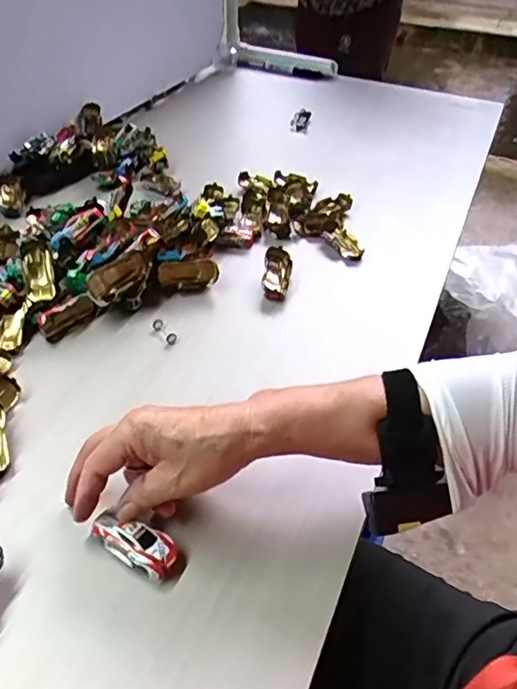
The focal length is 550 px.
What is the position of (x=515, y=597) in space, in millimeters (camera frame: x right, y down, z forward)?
(553, 545, 1191)

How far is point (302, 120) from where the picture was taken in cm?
96.8

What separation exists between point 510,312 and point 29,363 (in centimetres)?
123.2

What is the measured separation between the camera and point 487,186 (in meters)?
2.473

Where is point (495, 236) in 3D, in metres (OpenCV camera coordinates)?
(1.026, -0.468, 2.396)

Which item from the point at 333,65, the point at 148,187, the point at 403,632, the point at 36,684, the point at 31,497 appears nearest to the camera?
the point at 36,684

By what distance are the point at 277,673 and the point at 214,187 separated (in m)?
0.579

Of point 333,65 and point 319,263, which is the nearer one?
point 319,263

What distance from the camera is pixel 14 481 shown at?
41.9 centimetres

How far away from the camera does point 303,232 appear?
0.699m

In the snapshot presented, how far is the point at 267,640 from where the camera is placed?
35.1 cm

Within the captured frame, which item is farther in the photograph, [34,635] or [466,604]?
[466,604]

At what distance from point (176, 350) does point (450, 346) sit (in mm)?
1158

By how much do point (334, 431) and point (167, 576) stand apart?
14.7 cm

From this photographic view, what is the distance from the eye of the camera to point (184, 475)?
0.351 metres

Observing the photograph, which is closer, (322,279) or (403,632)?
(403,632)

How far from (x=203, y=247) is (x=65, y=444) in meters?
0.285

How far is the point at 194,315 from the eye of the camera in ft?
1.884

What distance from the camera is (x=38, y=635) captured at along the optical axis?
34.6cm

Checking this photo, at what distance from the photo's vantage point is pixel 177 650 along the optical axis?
0.338 meters

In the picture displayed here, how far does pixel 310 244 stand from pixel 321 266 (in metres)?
0.032

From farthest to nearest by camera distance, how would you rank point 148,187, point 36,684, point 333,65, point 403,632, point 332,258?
1. point 333,65
2. point 148,187
3. point 332,258
4. point 403,632
5. point 36,684

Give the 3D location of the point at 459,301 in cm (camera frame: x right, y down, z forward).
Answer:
(51.6, -11.1, 142.1)
